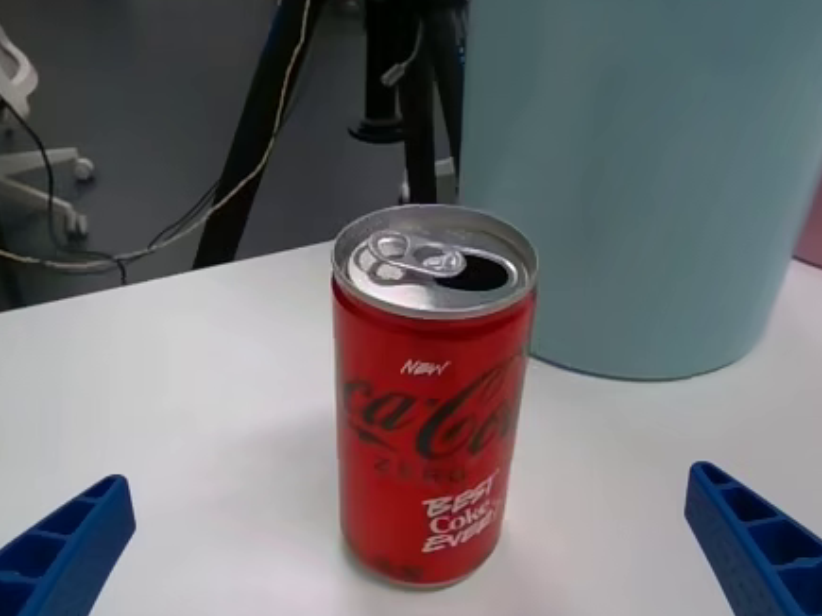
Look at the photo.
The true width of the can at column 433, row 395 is 2 in.
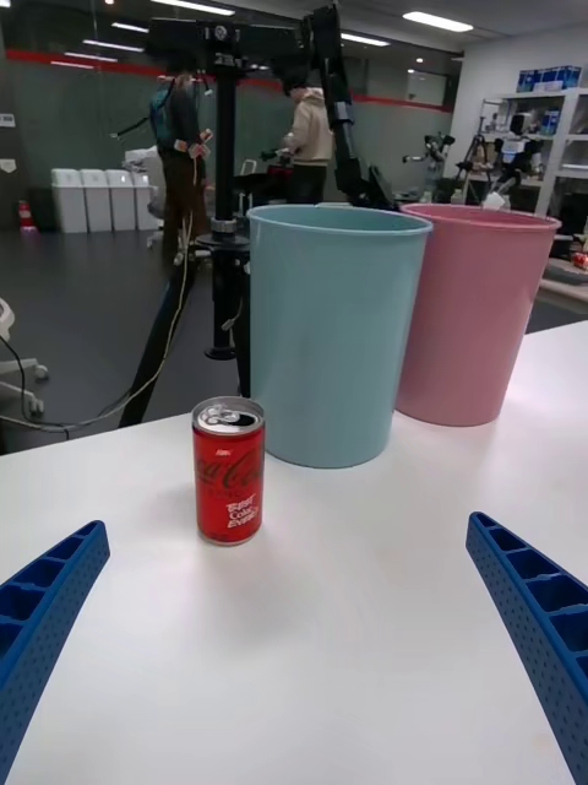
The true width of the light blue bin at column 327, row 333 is 6 in.
